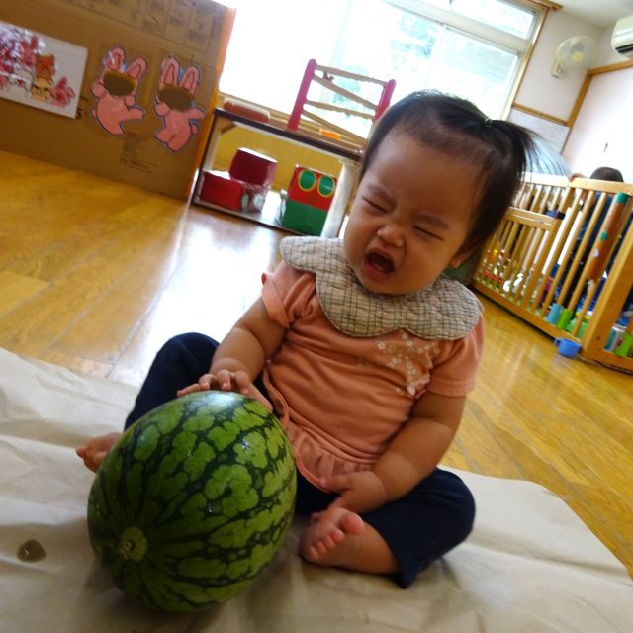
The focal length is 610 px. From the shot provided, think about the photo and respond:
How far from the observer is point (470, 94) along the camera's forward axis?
224 inches

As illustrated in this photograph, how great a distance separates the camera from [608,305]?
8.66ft

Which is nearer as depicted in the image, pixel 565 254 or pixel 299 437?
pixel 299 437

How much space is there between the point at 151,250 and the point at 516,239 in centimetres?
267

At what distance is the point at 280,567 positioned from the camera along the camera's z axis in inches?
27.3

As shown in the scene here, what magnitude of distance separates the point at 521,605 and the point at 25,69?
301cm

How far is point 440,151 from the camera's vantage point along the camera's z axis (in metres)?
0.75

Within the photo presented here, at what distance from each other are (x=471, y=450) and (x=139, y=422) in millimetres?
894

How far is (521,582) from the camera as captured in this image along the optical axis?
0.83 meters

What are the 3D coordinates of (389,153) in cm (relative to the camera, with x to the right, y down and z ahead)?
(9, -21, 78)

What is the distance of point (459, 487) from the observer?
81 cm

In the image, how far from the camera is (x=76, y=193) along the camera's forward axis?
97.7 inches

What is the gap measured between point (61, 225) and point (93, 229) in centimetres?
11

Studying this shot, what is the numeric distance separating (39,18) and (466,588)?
3002mm

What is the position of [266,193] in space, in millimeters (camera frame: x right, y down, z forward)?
(-312, -770, 3795)

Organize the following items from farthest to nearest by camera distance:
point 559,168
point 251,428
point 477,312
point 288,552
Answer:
point 559,168, point 477,312, point 288,552, point 251,428

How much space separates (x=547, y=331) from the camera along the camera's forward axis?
2.98 metres

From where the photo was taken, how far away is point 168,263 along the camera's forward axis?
6.31ft

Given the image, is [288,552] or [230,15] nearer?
[288,552]

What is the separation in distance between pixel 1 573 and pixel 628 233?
2718 mm

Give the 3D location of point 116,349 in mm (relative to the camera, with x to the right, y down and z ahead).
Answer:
(-395, 65, 1196)

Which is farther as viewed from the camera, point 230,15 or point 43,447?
point 230,15

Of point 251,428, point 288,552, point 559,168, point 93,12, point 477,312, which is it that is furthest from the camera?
point 559,168
